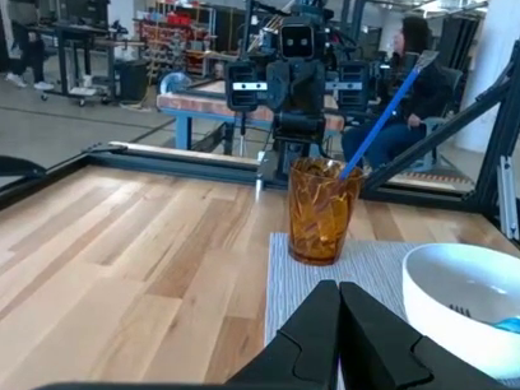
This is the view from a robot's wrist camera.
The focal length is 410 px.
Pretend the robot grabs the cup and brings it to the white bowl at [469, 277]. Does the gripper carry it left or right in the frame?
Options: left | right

right

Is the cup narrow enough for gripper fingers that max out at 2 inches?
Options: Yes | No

No

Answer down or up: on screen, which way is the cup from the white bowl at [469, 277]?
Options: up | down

up

